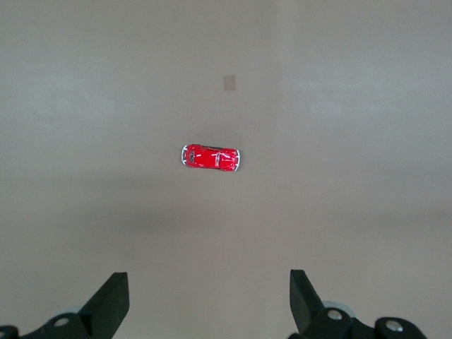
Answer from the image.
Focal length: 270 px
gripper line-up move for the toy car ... 1.0 inches left, then 2.3 inches up
